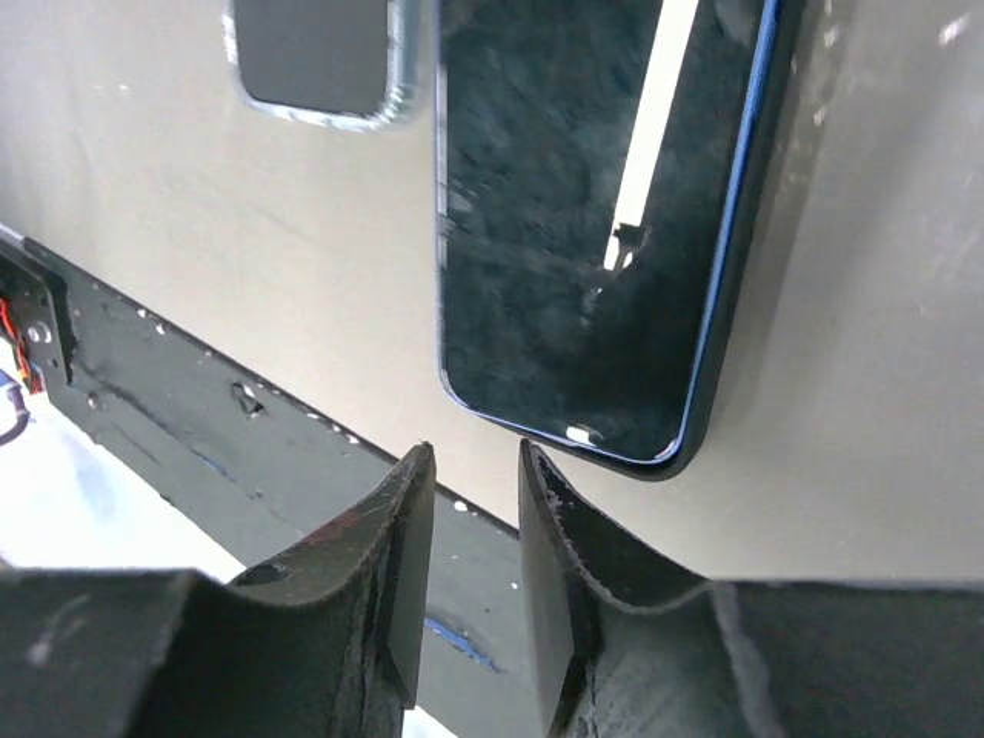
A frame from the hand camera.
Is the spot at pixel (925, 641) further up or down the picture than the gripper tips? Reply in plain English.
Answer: The spot at pixel (925, 641) is further down in the picture.
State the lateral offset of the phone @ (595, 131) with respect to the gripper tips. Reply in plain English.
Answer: The side offset from the fingertips to the phone @ (595, 131) works out to 2.6 cm right.
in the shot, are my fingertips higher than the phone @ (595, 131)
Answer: No.
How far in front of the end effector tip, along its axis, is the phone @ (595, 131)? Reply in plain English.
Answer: The approach-axis offset between the TCP and the phone @ (595, 131) is 4.3 cm.
